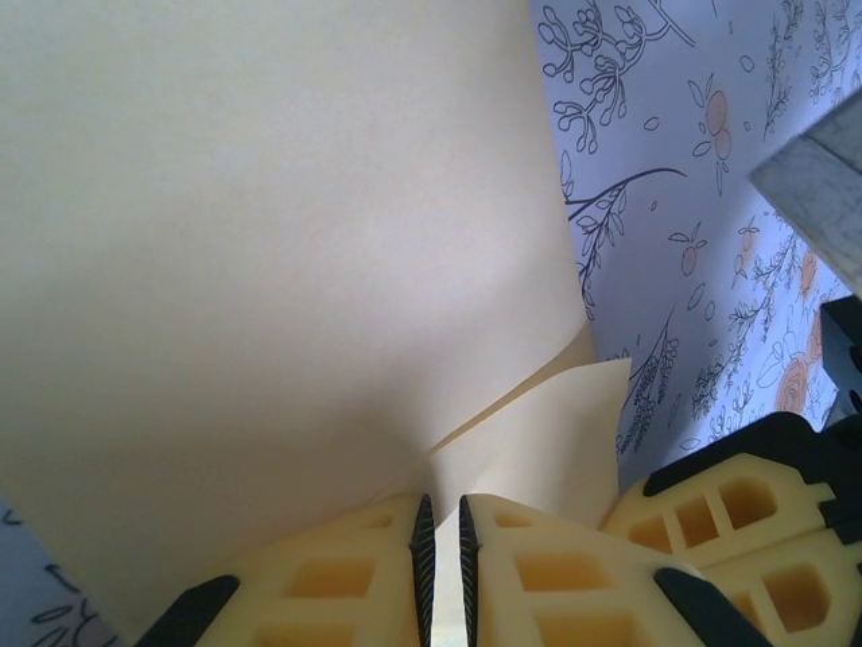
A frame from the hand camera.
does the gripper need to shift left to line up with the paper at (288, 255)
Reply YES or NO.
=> YES
